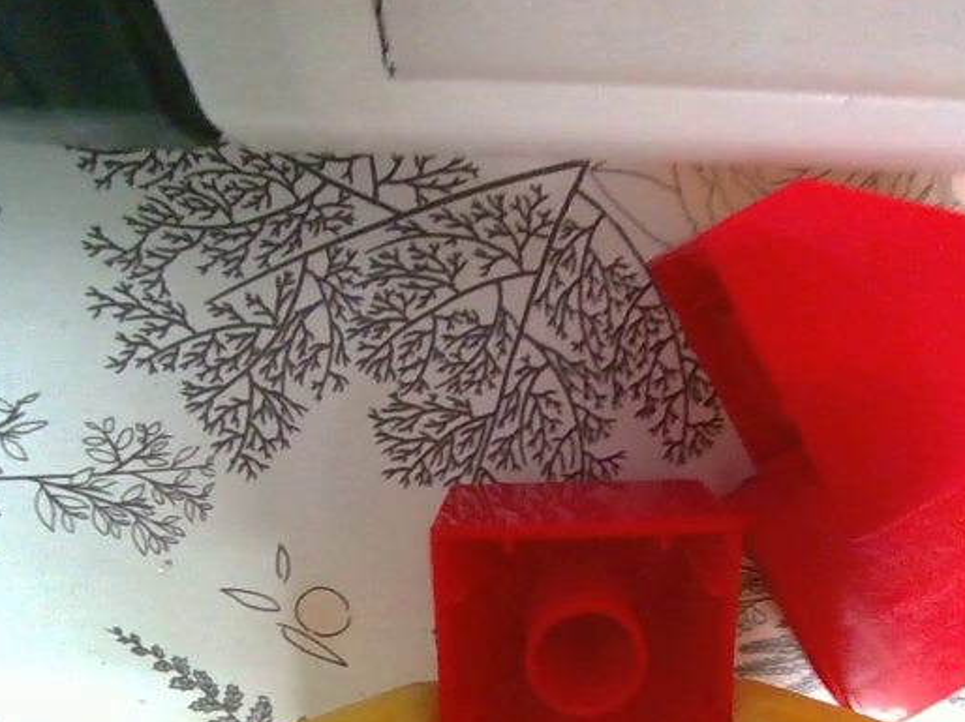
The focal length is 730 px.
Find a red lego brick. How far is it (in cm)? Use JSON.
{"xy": [588, 593], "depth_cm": 7.6}
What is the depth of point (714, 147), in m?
0.062
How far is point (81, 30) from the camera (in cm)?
5.2
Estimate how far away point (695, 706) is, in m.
0.082
